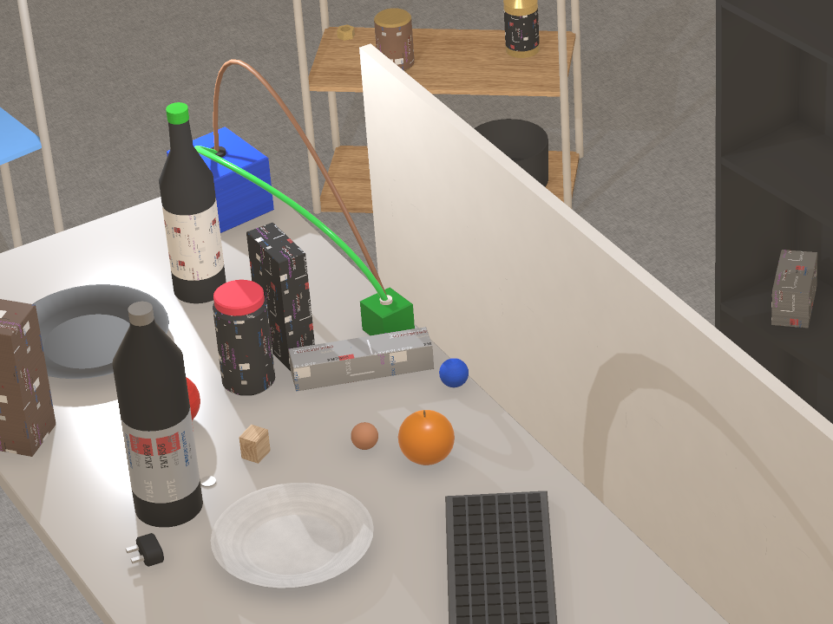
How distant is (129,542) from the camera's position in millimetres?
3469

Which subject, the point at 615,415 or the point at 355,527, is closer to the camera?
the point at 355,527

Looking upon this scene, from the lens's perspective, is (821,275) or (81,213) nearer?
(821,275)

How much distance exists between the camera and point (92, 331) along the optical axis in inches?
151.41

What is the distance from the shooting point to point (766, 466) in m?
3.514

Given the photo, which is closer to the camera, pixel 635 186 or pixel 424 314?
pixel 424 314

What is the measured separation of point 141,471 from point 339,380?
0.376m

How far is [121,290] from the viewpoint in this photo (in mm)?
3895

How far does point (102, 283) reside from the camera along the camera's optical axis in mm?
3948

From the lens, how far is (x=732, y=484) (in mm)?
3612

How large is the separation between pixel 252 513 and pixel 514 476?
34.0 cm

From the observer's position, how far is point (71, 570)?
11.291 feet

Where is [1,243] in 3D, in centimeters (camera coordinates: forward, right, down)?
(558.0, -84.4, -14.0)

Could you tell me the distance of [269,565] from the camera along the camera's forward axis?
341.1cm

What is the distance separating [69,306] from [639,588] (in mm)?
1000

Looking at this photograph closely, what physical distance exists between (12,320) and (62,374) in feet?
0.719

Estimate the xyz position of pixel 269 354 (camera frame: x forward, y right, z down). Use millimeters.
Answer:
(3688, -198, 58)
